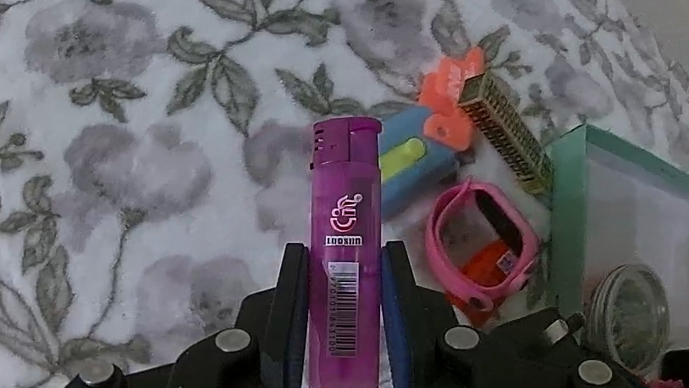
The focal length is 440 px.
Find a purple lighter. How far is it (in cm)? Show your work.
Location: (343, 169)
Opposite edges: (310, 256), (379, 257)
Apparent span = sqrt((379 - 310)**2 + (257 - 256)**2) = 69 px
Actual span ~ 1.9 cm
Depth = focal length * actual span / apparent span = 440 * 1.9 / 69 = 12.1 cm
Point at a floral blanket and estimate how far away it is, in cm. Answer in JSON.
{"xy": [67, 16], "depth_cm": 19.4}
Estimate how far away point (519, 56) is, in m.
0.275
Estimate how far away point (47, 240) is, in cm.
15.7
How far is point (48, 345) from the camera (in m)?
0.141
